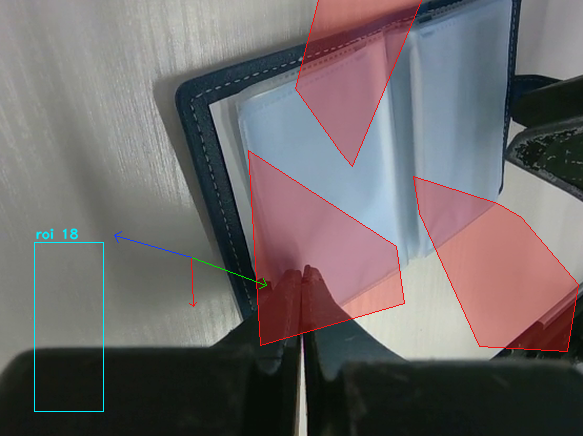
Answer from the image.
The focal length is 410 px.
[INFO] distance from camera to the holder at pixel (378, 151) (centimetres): 15.0
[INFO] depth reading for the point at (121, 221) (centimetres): 11.0
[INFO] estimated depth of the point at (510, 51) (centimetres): 17.6
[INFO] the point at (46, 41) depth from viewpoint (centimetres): 8.8
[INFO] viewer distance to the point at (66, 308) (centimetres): 10.9
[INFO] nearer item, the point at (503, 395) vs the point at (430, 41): point at (503, 395)
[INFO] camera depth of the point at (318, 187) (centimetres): 13.9
